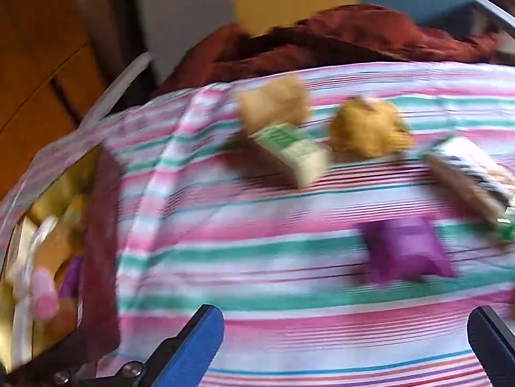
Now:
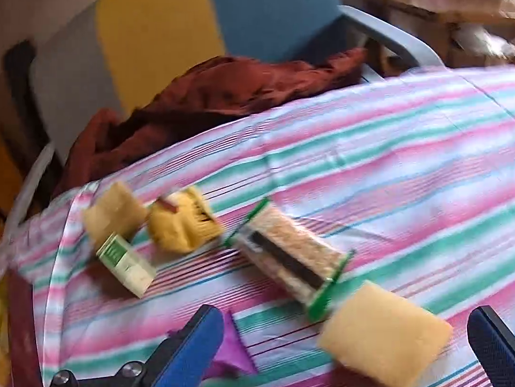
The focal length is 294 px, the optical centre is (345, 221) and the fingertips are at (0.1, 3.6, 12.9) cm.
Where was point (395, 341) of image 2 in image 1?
out of view
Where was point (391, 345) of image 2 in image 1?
out of view
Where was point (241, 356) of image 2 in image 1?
[442, 260]
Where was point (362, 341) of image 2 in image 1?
out of view
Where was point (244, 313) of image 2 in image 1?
[439, 223]
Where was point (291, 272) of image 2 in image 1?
[489, 195]
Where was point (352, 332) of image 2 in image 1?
out of view
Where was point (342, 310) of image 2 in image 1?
out of view
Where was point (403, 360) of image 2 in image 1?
out of view
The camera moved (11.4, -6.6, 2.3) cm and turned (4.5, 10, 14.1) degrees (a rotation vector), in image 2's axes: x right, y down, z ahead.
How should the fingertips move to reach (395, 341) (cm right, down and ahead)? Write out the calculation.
Match in image 1: out of view, so can't triangulate
Depth by eye ≈ 15.9 cm
Right of the camera ≈ 2.9 cm
Down from the camera ≈ 7.0 cm
From the fingertips = (right, down, depth) − fingertips = (2.9, 7.0, 15.9) − (0.1, 3.6, 12.9) = (2.8, 3.4, 3.0) cm
Between the fingers? no
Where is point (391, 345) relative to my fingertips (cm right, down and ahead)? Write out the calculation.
Match in image 1: out of view, so can't triangulate
Depth by eye ≈ 15.8 cm
Right of the camera ≈ 2.7 cm
Down from the camera ≈ 7.2 cm
From the fingertips = (right, down, depth) − fingertips = (2.7, 7.2, 15.8) − (0.1, 3.6, 12.9) = (2.6, 3.6, 2.9) cm
Between the fingers? no
